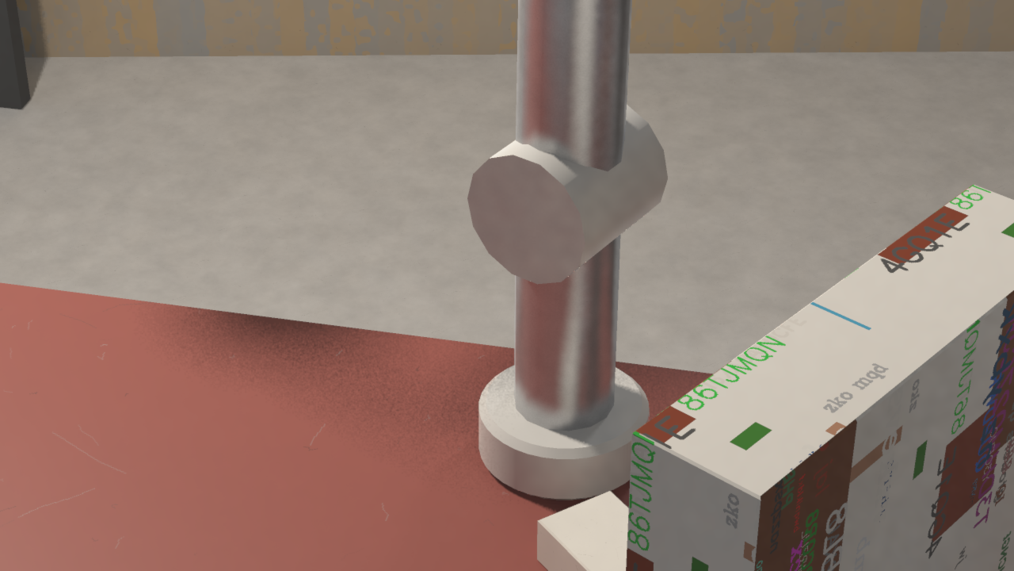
Q: is the camera less than 8000mm away from the spot at (796, 59)
A: Yes.
Q: Work out how far the spot at (213, 364) is from the camera's viewpoint. Reply in plain English.
A: From where the picture was taken, the spot at (213, 364) is about 1182mm away.
Q: Quick one: the spot at (895, 177) nearer the lens than the spot at (756, 347)?
A: No.
Q: Seen from the camera, which is farther off, the spot at (467, 185) or the spot at (615, 554)? Reply in plain English.
A: Measured from the camera, the farther of the spot at (467, 185) and the spot at (615, 554) is the spot at (467, 185).
Q: In this picture, how far from the camera is the spot at (616, 449)? Reply in plain English.
A: Relative to the camera, the spot at (616, 449) sits at a depth of 1065mm.
Q: Not the pixel distance, the real one: how far is the spot at (467, 185) from the spot at (616, 449)? Reply in plain English.
A: The distance separating the spot at (467, 185) and the spot at (616, 449) is roughly 2161mm.
